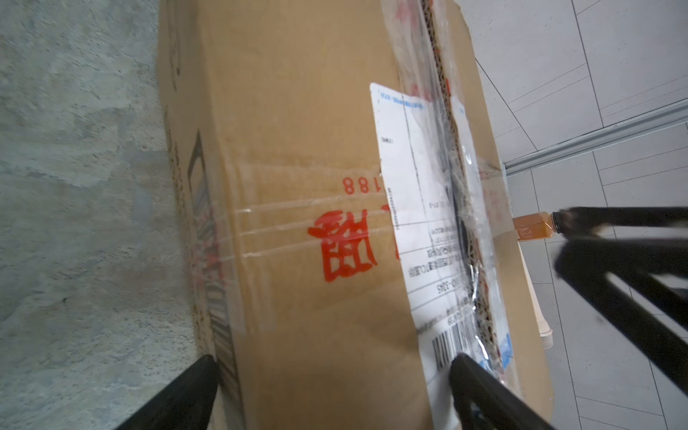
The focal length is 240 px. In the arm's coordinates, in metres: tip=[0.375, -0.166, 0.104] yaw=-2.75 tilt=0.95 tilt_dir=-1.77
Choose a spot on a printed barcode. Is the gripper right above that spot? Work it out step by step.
Printed barcode: pixel (450, 342)
Going straight down, the gripper lands at: (330, 368)
Gap right in the image ~ 0.036 m
Gap up in the image ~ 0.008 m
Image right, in the arm's axes = (cos(yaw), sin(yaw)) = (cos(-2.75), sin(-2.75)) = (-0.924, -0.382)
Image up, in the arm's axes = (-sin(yaw), cos(yaw)) = (0.382, -0.924)
Move = gap right * image right + gap up * image up = 0.036 * (-0.924, -0.382) + 0.008 * (0.382, -0.924) = (-0.030, -0.021) m
Goal = tip + move = (0.375, -0.166) + (-0.030, -0.021) = (0.345, -0.187) m
Distance to move = sqrt((-0.030)**2 + (-0.021)**2) = 0.037 m
Lined up (within 0.02 m)? 0.037 >= 0.02, so no
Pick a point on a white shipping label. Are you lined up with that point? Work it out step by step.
White shipping label: pixel (412, 157)
Going straight down, the gripper lands at: (330, 368)
Gap right in the image ~ 0.017 m
Gap up in the image ~ 0.077 m
Image right, in the arm's axes = (cos(yaw), sin(yaw)) = (cos(-2.75), sin(-2.75)) = (-0.924, -0.382)
Image up, in the arm's axes = (-sin(yaw), cos(yaw)) = (0.382, -0.924)
Move = gap right * image right + gap up * image up = 0.017 * (-0.924, -0.382) + 0.077 * (0.382, -0.924) = (0.014, -0.078) m
Goal = tip + move = (0.375, -0.166) + (0.014, -0.078) = (0.389, -0.244) m
Distance to move = sqrt(0.014**2 + (-0.078)**2) = 0.079 m
Lined up (within 0.02 m)? 0.079 >= 0.02, so no
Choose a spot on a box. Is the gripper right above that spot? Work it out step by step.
Box: pixel (268, 70)
Going straight down, the gripper lands at: (330, 368)
Gap right in the image ~ -0.045 m
Gap up in the image ~ 0.082 m
Image right, in the arm's axes = (cos(yaw), sin(yaw)) = (cos(-2.75), sin(-2.75)) = (-0.924, -0.382)
Image up, in the arm's axes = (-sin(yaw), cos(yaw)) = (0.382, -0.924)
Move = gap right * image right + gap up * image up = -0.045 * (-0.924, -0.382) + 0.082 * (0.382, -0.924) = (0.073, -0.059) m
Goal = tip + move = (0.375, -0.166) + (0.073, -0.059) = (0.448, -0.225) m
Distance to move = sqrt(0.073**2 + (-0.059)**2) = 0.094 m
Lined up (within 0.02 m)? 0.094 >= 0.02, so no
